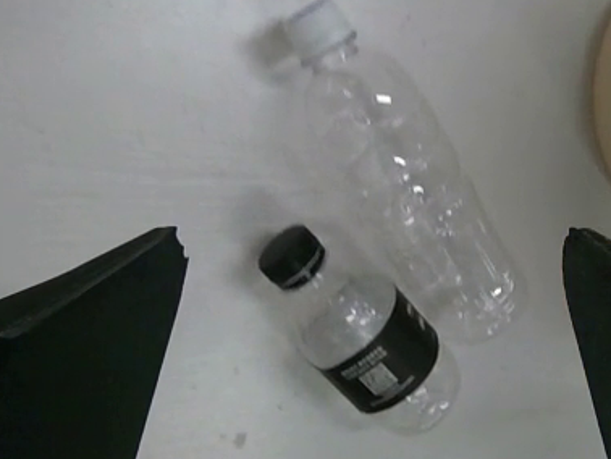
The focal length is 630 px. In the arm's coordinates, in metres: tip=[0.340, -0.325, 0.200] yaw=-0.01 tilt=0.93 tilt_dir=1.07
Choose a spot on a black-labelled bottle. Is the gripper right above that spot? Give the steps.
Black-labelled bottle: at (367, 349)
Where the gripper would land: (172, 172)
Offset right in the picture ≈ 0.078 m
Offset up in the picture ≈ -0.090 m
Picture right, in the arm's axes = (cos(yaw), sin(yaw)) = (cos(-0.01), sin(-0.01)) = (1.000, -0.010)
Picture up, in the arm's axes = (-sin(yaw), cos(yaw)) = (0.010, 1.000)
Move = offset right × picture right + offset up × picture up = 0.078 × (1.000, -0.010) + (-0.090) × (0.010, 1.000) = (0.077, -0.091) m
Target = tip + move = (0.340, -0.325) + (0.077, -0.091) = (0.417, -0.416) m
Distance to move = √(0.077² + (-0.091)²) = 0.119 m
Lined up (within 0.02 m)? 0.119 ≥ 0.02, so no
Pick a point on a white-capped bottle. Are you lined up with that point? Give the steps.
White-capped bottle: at (398, 180)
Where the gripper would land: (172, 172)
Offset right in the picture ≈ 0.107 m
Offset up in the picture ≈ -0.007 m
Picture right, in the arm's axes = (cos(yaw), sin(yaw)) = (cos(-0.01), sin(-0.01)) = (1.000, -0.010)
Picture up, in the arm's axes = (-sin(yaw), cos(yaw)) = (0.010, 1.000)
Move = offset right × picture right + offset up × picture up = 0.107 × (1.000, -0.010) + (-0.007) × (0.010, 1.000) = (0.107, -0.008) m
Target = tip + move = (0.340, -0.325) + (0.107, -0.008) = (0.447, -0.333) m
Distance to move = √(0.107² + (-0.008)²) = 0.107 m
Lined up (within 0.02 m)? 0.107 ≥ 0.02, so no
